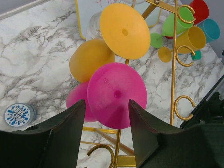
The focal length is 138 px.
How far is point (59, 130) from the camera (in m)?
0.075
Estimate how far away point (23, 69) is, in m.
0.437
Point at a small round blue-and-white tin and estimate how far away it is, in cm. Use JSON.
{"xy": [16, 114], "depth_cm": 35.3}
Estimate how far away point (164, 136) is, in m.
0.047
